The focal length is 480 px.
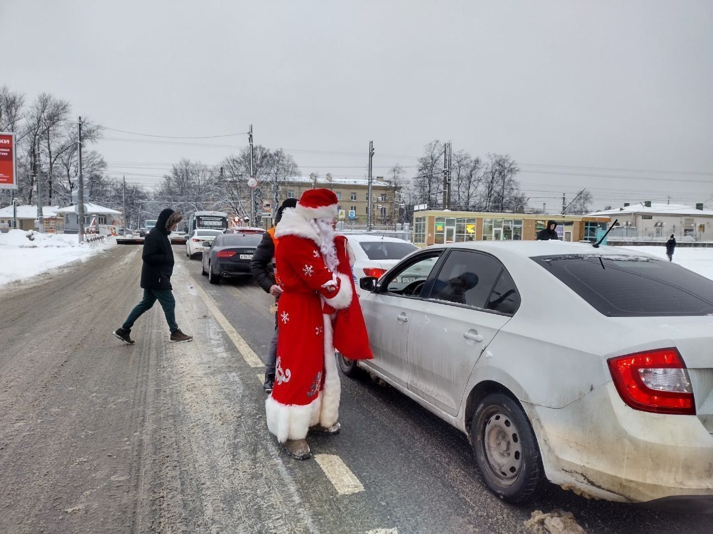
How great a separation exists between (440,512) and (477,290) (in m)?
1.39

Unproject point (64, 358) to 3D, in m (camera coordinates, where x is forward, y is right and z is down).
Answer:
(5.68, -3.48, 1.09)

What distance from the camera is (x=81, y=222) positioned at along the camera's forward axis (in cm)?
3180

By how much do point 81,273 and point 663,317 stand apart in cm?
1704

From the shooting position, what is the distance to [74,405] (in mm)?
4191

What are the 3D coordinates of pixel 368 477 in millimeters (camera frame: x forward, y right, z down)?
(3027, 76, 1340)

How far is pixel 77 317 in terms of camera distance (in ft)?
26.9

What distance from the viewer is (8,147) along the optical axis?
28.4 m

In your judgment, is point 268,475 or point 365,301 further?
point 365,301

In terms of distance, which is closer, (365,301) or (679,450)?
(679,450)

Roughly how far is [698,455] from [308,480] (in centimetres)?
206

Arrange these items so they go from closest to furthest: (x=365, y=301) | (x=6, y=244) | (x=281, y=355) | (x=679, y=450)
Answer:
(x=679, y=450) → (x=281, y=355) → (x=365, y=301) → (x=6, y=244)

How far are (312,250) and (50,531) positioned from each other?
6.86ft

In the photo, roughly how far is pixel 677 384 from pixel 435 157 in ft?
202

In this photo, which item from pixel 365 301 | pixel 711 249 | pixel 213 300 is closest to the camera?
pixel 365 301

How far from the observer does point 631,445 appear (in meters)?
2.09

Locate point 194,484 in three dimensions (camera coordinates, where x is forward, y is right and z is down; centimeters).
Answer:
(292, -99, 133)

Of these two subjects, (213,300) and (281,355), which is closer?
(281,355)

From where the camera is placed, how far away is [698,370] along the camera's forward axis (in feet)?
6.91

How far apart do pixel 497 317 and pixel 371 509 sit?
133cm

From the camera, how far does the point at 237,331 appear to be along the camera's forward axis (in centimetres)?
729

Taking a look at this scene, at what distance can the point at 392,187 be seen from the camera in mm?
78188

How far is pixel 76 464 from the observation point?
314cm
